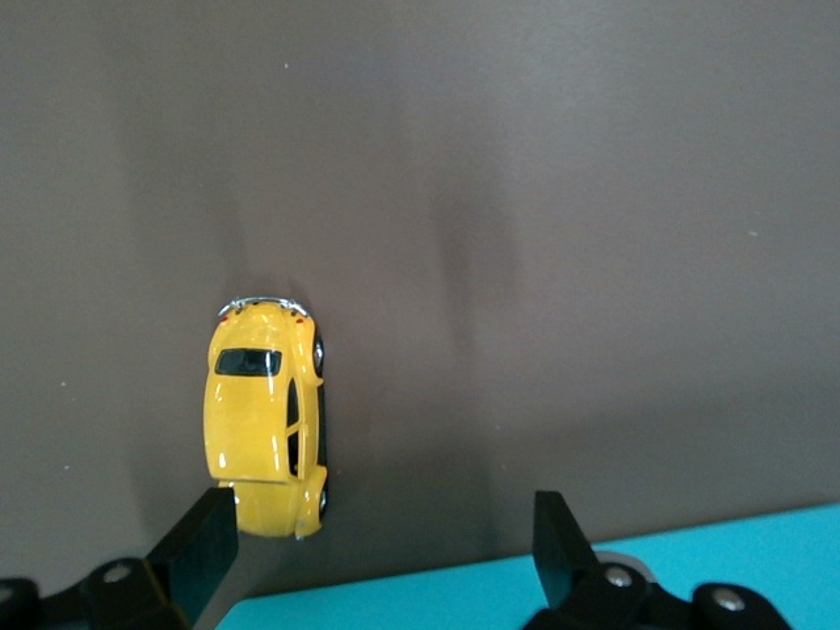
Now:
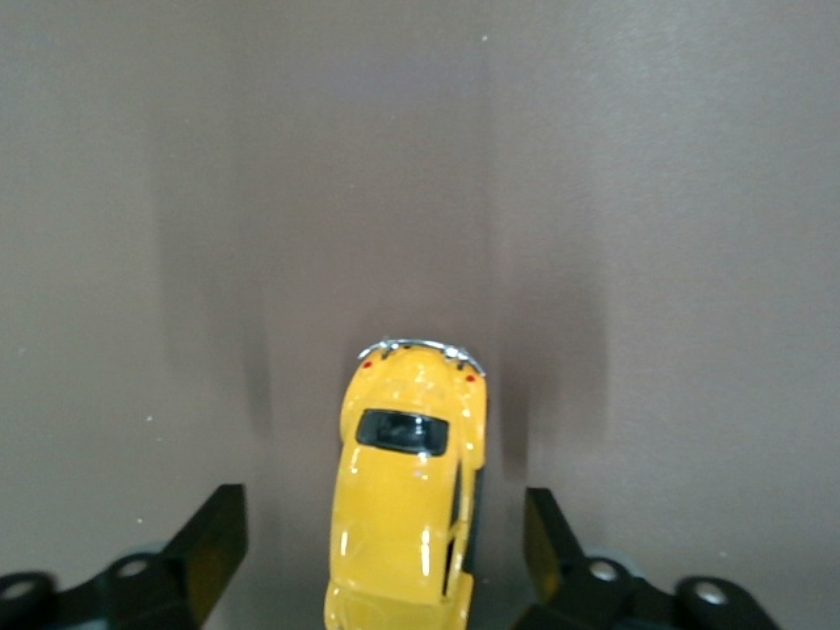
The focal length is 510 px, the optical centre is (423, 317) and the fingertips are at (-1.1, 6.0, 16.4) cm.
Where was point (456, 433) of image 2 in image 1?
[287, 360]
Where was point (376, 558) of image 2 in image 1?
[237, 451]
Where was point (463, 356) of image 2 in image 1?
[294, 305]
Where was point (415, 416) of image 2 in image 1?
[257, 351]
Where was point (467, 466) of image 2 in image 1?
[301, 382]
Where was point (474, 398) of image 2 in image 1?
[303, 334]
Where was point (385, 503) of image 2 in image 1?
[239, 412]
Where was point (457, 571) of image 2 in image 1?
[304, 460]
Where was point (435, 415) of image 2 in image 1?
[271, 349]
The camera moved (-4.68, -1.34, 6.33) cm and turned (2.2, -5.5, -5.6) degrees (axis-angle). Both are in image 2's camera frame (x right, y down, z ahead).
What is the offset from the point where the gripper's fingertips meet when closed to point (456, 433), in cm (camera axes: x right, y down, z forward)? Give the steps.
Match in image 1: (287, 360)
Lens distortion: small
Corrected for the turn = (287, 360) rotated by (-2.2, 5.5, 5.6) degrees = (333, 368)
Parallax in x = 333 - 456 = -123 px
Pixels from centre = 333 - 423 = -90 px
Depth = (focal length · move right - pixels from centre · move ahead) / parallax = (510 · (-4.68) - (-90) · 6.33) / (-123) = (-2386.8 - (-569.7)) / (-123) = -1817.1 / (-123) = 14.8 cm
Right of the camera = (x - centre x) · depth / focal length = (456 - 423) · 14.8 / 510 = 1.0 cm
Down from the camera = (y - centre y) · depth / focal length = (433 - 317) · 14.8 / 510 = 3.4 cm
From the fingertips = (right, down, depth) - fingertips = (1.0, 3.4, 14.8) - (-1.1, 6.0, 16.4) = (2.1, -2.6, -1.6) cm
Between the fingers? no
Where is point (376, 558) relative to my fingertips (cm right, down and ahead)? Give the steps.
Match in image 1: (237, 451)
Lens distortion: small
Corrected for the turn = (237, 451) rotated by (-2.2, 5.5, 5.6) degrees = (276, 452)
Parallax in y = 452 - 558 = -106 px
Pixels from centre = 452 - 317 = 135 px
Depth = (focal length · move down - pixels from centre · move ahead) / parallax = (510 · (-1.34) - 135 · 6.33) / (-106) = (-683.4 - 854.55) / (-106) = -1537.95 / (-106) = 14.5 cm
Right of the camera = (x - centre x) · depth / focal length = (376 - 423) · 14.5 / 510 = -1.3 cm
Down from the camera = (y - centre y) · depth / focal length = (558 - 317) · 14.5 / 510 = 6.9 cm
From the fingertips = (right, down, depth) - fingertips = (-1.3, 6.9, 14.5) - (-1.1, 6.0, 16.4) = (-0.2, 0.9, -1.9) cm
Between the fingers? yes
